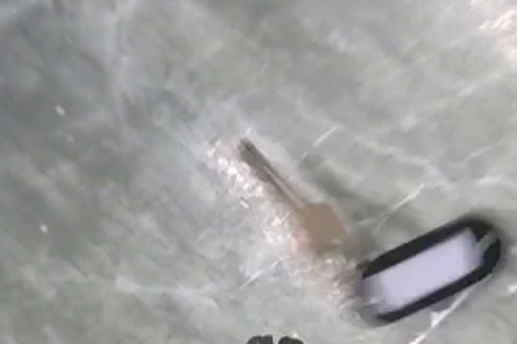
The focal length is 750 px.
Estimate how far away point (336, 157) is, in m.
0.240
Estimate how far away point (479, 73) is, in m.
0.222
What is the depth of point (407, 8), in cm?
22.9
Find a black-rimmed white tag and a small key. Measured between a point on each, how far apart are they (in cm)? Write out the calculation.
Black-rimmed white tag: pixel (428, 270), depth ≈ 23.0 cm
Small key: pixel (327, 236), depth ≈ 24.2 cm
Difference across the image ≈ 3.2 cm
Depth difference = 24.2 - 23.0 = 1.2 cm
Distance = sqrt(difference across the image^2 + depth difference^2) = sqrt(3.2^2 + 1.2^2) = 3.4 cm
